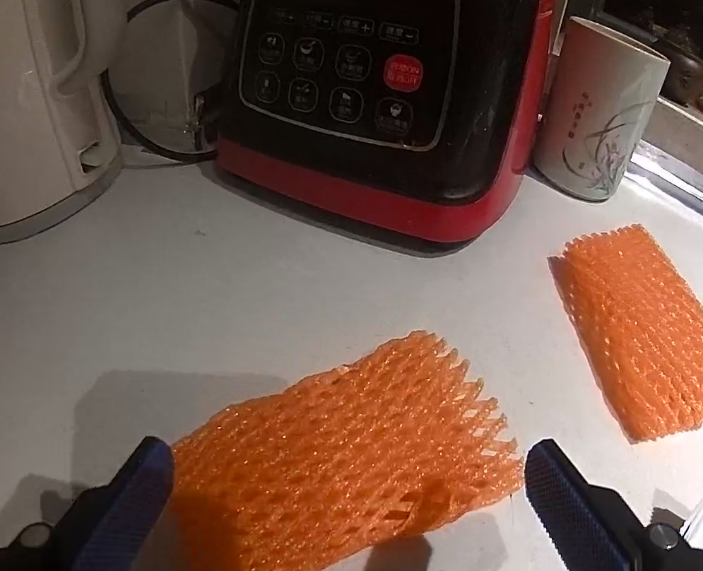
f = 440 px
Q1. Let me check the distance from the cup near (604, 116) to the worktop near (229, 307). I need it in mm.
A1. 286

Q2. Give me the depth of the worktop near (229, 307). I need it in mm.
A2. 214

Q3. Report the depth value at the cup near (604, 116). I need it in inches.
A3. 10.4

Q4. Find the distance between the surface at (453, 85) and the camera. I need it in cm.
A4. 19.1

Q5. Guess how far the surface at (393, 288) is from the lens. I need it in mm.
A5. 231

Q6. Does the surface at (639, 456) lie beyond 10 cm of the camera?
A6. yep

